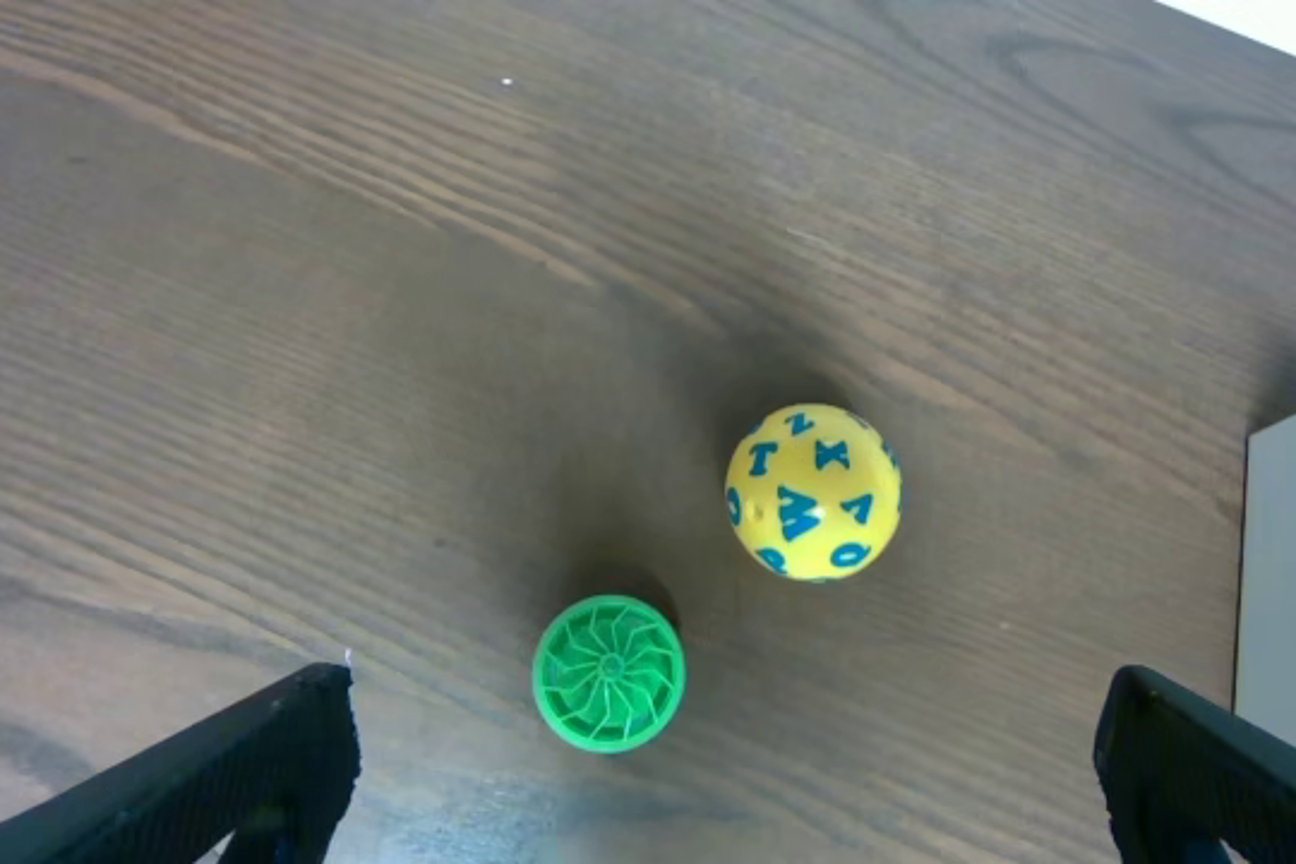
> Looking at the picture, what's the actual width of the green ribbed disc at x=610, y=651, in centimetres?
5.1
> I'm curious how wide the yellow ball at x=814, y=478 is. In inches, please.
2.4
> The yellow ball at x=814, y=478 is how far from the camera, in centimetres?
26.1
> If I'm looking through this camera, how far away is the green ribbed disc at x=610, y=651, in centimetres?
26.4
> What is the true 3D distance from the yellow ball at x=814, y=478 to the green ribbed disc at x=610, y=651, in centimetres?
9.1
